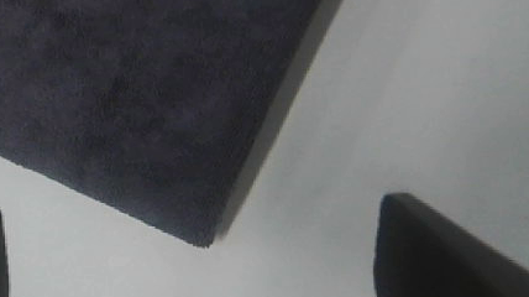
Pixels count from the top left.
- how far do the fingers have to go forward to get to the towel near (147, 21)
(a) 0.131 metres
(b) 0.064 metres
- a
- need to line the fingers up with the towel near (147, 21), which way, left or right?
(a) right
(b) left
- b
